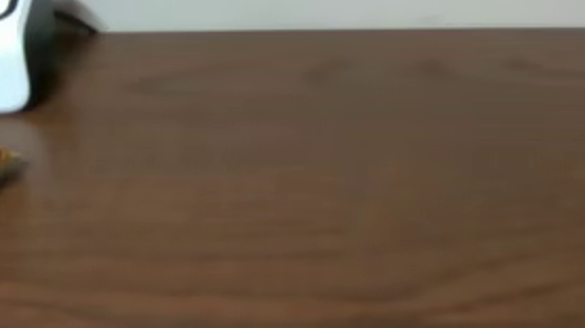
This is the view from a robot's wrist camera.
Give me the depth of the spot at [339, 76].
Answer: ~533 mm
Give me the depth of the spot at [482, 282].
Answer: ~338 mm
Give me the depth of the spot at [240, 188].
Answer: ~414 mm
